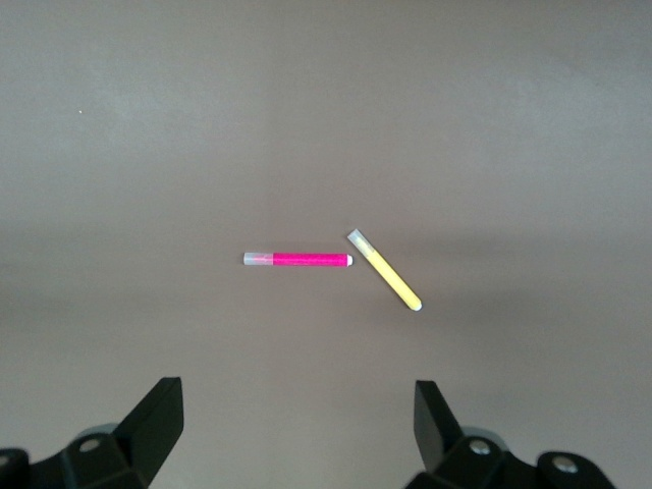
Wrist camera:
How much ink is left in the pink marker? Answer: I can't tell how much ink it has left from a photo.
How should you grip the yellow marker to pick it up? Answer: Across its narrow body, near the middle.
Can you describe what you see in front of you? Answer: Two capped markers, one pink and one yellow, lie near each other on a plain grey surface. The pink one lies level across the view, while the yellow one is slanted. My two black gripper fingers show at the bottom corners.
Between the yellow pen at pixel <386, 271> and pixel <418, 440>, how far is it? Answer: Measured in 3D, the distance from pixel <418, 440> to the yellow pen at pixel <386, 271> is 36.3cm.
